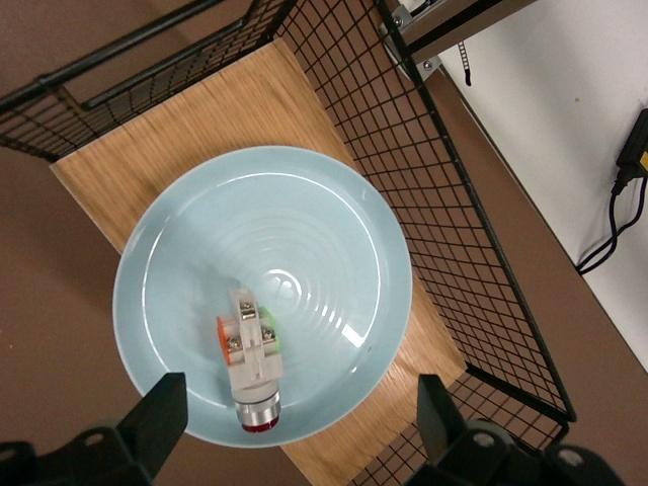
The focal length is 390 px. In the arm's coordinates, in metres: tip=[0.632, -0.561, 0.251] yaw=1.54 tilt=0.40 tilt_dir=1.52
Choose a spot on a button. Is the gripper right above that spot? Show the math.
Button: pixel (251, 349)
Where the gripper would land: (268, 351)
Error right in the picture ≈ -0.009 m
Error up in the picture ≈ 0.003 m
Picture right, in the arm's axes = (cos(yaw), sin(yaw)) = (cos(1.54), sin(1.54)) = (0.031, 1.000)
Picture up, in the arm's axes = (-sin(yaw), cos(yaw)) = (-1.000, 0.031)
Move = error right × picture right + error up × picture up = -0.009 × (0.031, 1.000) + 0.003 × (-1.000, 0.031) = (-0.003, -0.009) m
Target = tip + move = (0.632, -0.561) + (-0.003, -0.009) = (0.629, -0.570) m
Distance to move = √((-0.003)² + (-0.009)²) = 0.009 m
Lined up (within 0.02 m)? 0.009 < 0.02, so yes
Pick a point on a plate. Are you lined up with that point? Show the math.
Plate: pixel (304, 233)
Where the gripper would land: (268, 351)
Error right in the picture ≈ 0.034 m
Error up in the picture ≈ 0.063 m
Picture right, in the arm's axes = (cos(yaw), sin(yaw)) = (cos(1.54), sin(1.54)) = (0.031, 1.000)
Picture up, in the arm's axes = (-sin(yaw), cos(yaw)) = (-1.000, 0.031)
Move = error right × picture right + error up × picture up = 0.034 × (0.031, 1.000) + 0.063 × (-1.000, 0.031) = (-0.062, 0.036) m
Target = tip + move = (0.632, -0.561) + (-0.062, 0.036) = (0.570, -0.525) m
Distance to move = √((-0.062)² + 0.036²) = 0.072 m
Lined up (within 0.02 m)? 0.072 ≥ 0.02, so no
